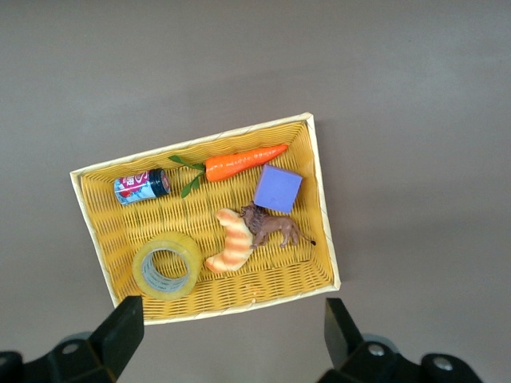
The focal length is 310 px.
Would you advise leaving a bigger empty area for the yellow basket @ 277,275 than for the tape @ 158,286 on a desk? -> yes
Suppose the yellow basket @ 277,275 and the tape @ 158,286 traded containers that were each made to measure. Which would end up not fitting, the yellow basket @ 277,275 or the tape @ 158,286? -> the yellow basket
Within the frame, could more equal-width items be lined up side by side to the left of the tape @ 158,286 than to its right? -> no
